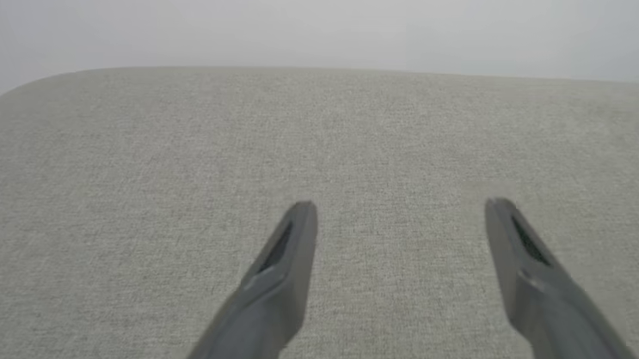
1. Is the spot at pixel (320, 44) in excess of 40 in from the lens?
no
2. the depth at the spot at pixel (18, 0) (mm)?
594
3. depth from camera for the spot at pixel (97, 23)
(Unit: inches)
23.9
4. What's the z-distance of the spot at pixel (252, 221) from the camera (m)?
0.269
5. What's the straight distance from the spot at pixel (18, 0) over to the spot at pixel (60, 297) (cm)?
52.1
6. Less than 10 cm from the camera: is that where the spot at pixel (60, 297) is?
no
